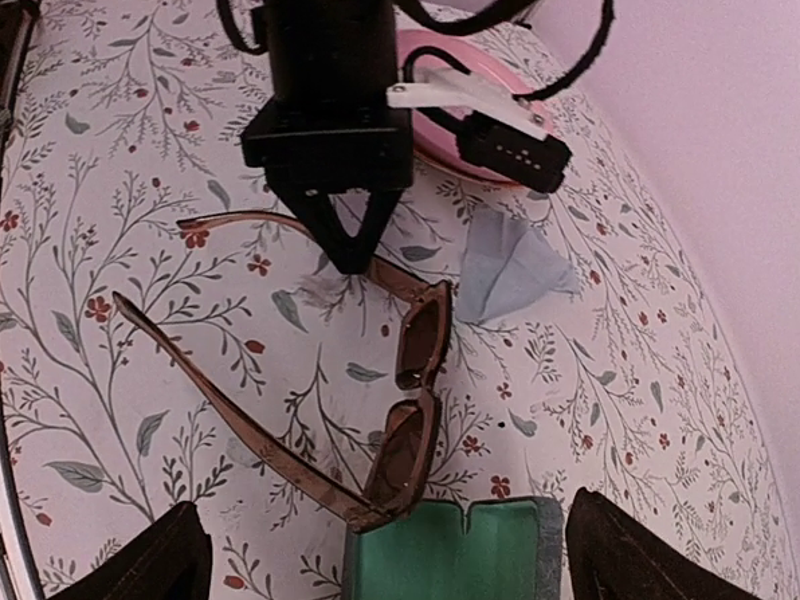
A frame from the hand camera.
The pale blue cloth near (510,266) lies roughly 27.6 cm from the fingertips.
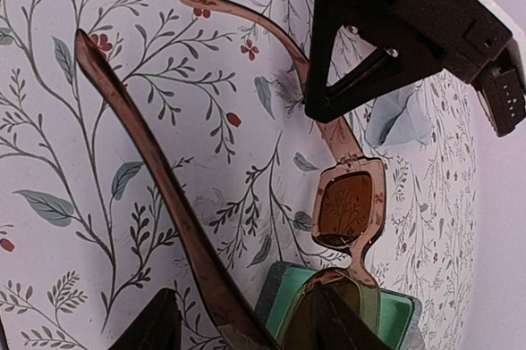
The pale blue cloth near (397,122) lies roughly 25.7 cm from the fingertips.
